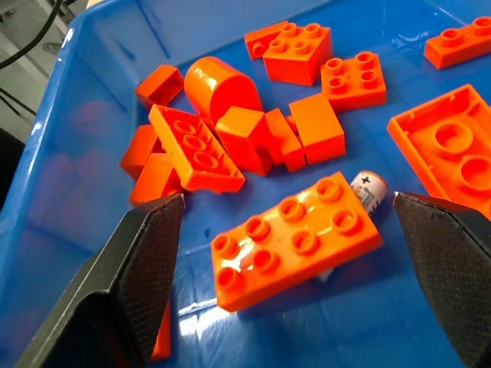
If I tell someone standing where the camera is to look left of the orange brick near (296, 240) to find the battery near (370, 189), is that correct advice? No
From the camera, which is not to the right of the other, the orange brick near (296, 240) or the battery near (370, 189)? The orange brick
